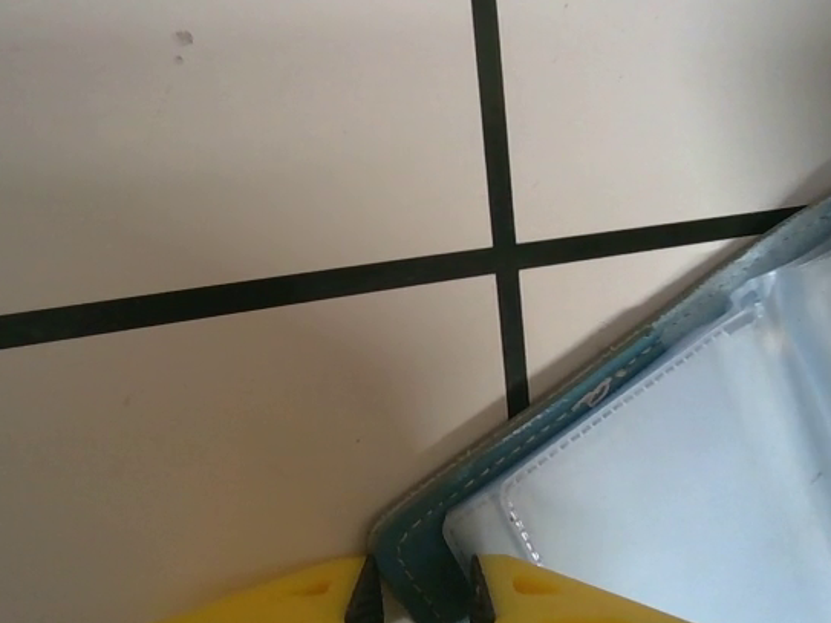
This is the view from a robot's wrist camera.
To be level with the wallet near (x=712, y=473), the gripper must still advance 1.9 centimeters.
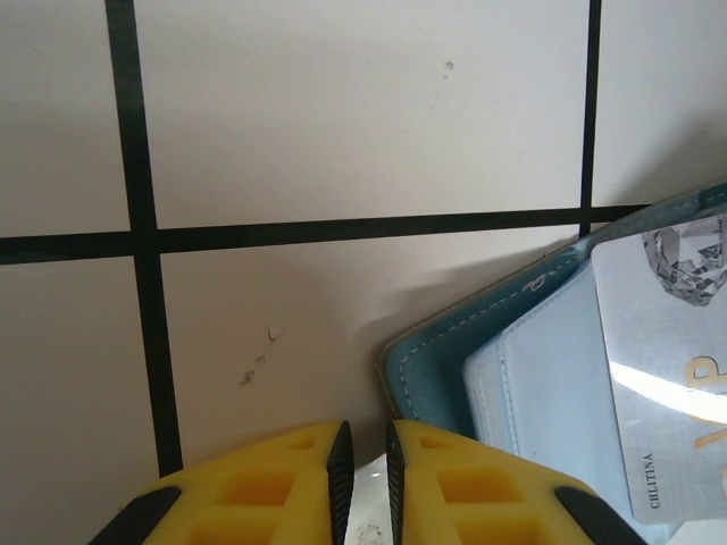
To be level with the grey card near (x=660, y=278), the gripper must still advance 3.0 centimeters.
